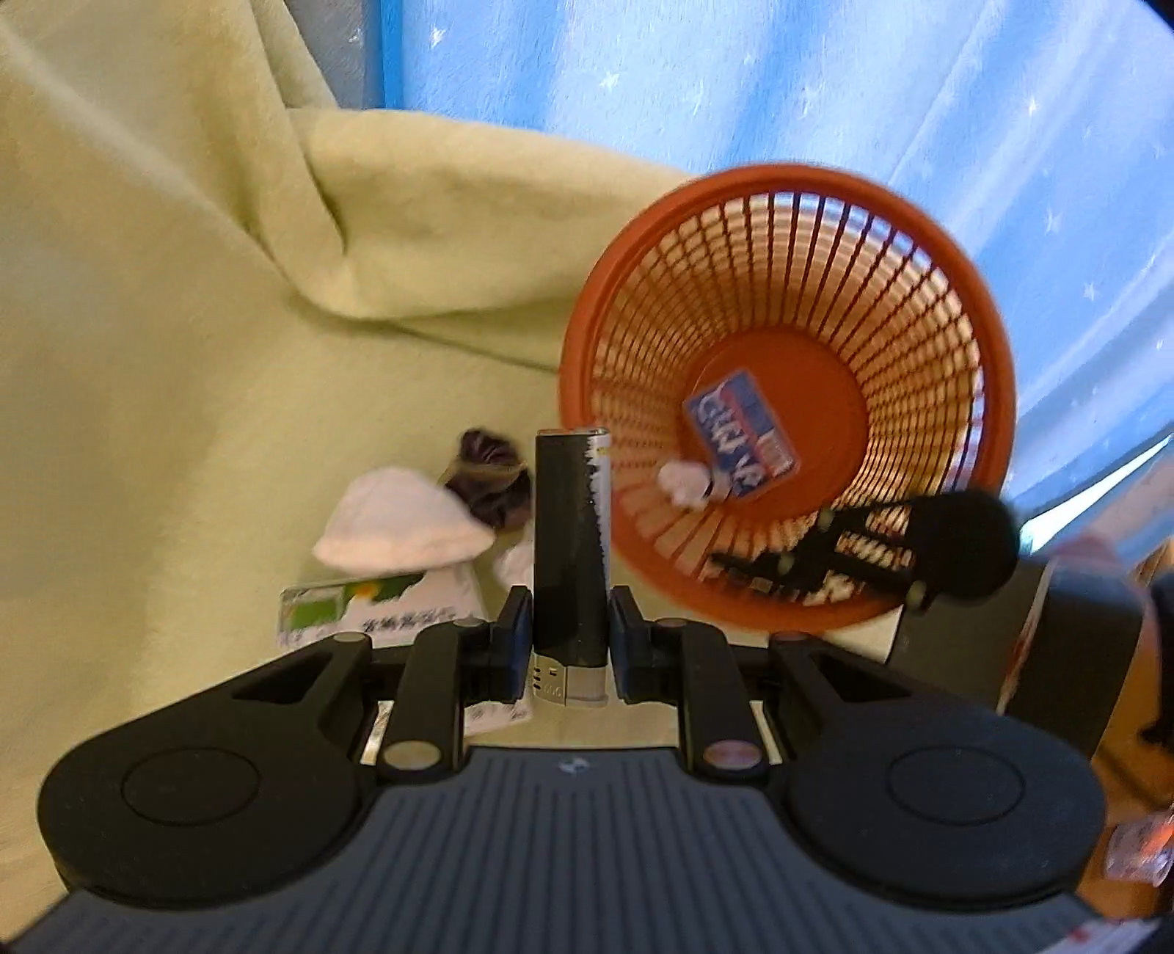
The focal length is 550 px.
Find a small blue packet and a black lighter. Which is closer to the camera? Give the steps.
Small blue packet: pixel (742, 437), depth ≈ 38.2 cm
Black lighter: pixel (569, 544), depth ≈ 13.3 cm
Compare the depths: 13.3 < 38.2
Closer: black lighter
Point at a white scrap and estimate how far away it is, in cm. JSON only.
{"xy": [683, 481], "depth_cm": 32.2}
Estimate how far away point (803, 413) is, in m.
0.378
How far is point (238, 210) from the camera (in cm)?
26.6
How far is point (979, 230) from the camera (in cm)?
41.8
